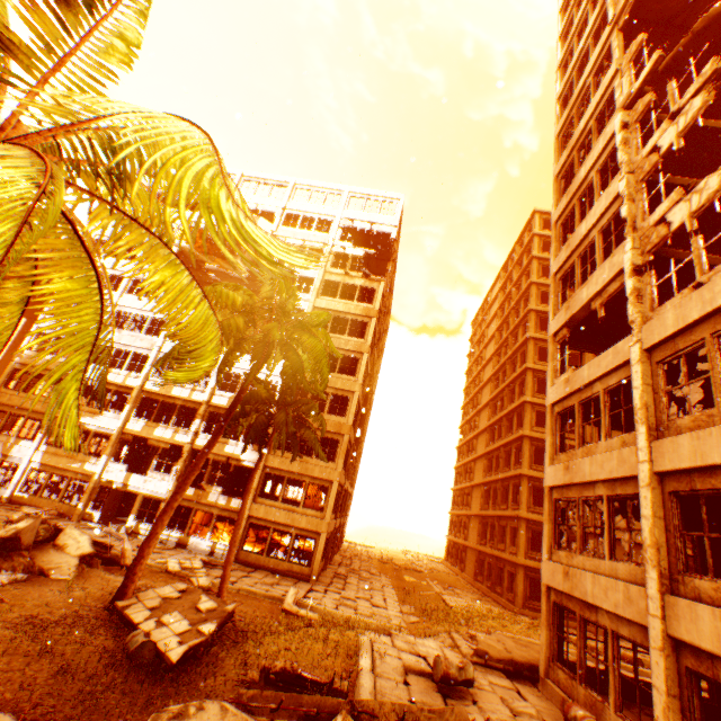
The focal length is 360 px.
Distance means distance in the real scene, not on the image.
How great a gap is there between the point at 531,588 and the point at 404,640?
2841 centimetres

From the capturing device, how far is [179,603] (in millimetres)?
11227

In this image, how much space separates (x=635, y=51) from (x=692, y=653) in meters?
17.8

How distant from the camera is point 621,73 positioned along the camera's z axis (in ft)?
44.4

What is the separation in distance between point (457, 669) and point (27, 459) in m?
28.1

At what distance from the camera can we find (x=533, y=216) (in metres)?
38.6

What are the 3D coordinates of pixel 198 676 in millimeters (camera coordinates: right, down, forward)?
(-3885, 7595, 8664)

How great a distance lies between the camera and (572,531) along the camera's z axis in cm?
2659

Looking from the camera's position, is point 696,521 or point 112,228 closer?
point 696,521

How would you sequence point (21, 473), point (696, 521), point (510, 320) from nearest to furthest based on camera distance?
point (696, 521) < point (21, 473) < point (510, 320)

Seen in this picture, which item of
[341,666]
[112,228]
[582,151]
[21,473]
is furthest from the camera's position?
[112,228]

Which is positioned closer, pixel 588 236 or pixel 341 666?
pixel 341 666

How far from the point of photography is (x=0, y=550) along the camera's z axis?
10.9m

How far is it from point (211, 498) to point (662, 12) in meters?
32.0

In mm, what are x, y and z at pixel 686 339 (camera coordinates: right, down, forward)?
(7124, -455, 7875)

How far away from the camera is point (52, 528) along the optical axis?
12.7 m

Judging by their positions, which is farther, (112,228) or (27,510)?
(112,228)

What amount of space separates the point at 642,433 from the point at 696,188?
5.90 meters

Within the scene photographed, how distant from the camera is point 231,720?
4586 mm

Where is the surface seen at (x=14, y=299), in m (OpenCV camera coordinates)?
(-3.95, -0.70, 4.11)

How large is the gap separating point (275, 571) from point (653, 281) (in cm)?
2232

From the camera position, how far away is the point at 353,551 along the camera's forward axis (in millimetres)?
39438

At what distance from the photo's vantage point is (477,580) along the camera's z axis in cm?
3381
